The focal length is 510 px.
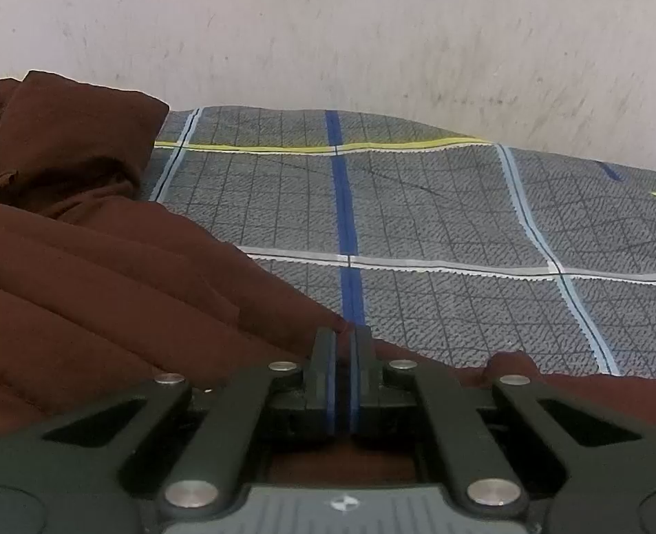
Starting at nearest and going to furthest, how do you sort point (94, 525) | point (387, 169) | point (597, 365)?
1. point (94, 525)
2. point (597, 365)
3. point (387, 169)

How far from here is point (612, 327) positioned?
0.581 ft

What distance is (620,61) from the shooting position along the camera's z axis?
31.6cm

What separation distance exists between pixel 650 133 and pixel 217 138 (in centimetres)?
33.0

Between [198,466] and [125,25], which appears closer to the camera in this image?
[198,466]

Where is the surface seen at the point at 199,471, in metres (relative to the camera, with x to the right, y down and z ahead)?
(-0.018, 0.028, 0.065)

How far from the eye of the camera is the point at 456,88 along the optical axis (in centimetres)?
33.9

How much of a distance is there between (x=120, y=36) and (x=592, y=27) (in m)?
0.339

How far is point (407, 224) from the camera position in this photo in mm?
227

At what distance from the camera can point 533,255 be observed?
0.692 feet

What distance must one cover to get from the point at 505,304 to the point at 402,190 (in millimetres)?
89

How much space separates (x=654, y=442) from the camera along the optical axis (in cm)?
6.4

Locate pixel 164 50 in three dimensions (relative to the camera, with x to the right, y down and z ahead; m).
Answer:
(-0.117, -0.151, 0.330)

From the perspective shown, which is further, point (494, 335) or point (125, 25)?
point (125, 25)

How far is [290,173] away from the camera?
26.0 cm

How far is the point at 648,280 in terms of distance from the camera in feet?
0.656

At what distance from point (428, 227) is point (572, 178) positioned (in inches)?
4.42

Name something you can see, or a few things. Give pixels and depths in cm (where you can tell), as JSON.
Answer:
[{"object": "hood", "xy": [26, 132], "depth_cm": 18.1}, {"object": "brown padded jacket", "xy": [4, 283]}, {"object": "grey checked sheet", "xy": [555, 242], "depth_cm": 22.2}]
